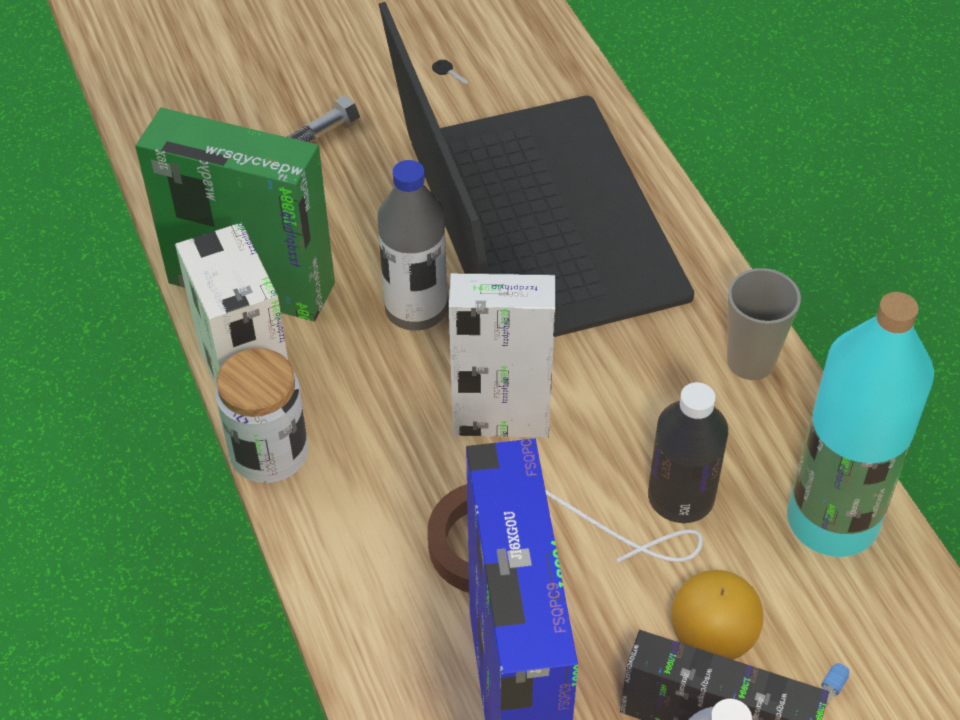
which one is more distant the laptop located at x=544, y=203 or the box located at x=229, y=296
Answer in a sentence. In terms of distance to the camera, between the laptop located at x=544, y=203 and the box located at x=229, y=296 the larger belongs to the laptop.
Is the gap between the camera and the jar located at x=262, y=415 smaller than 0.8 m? no
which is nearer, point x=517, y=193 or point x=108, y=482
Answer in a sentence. Point x=517, y=193 and point x=108, y=482 differ in depth, and the closer of them is point x=517, y=193.
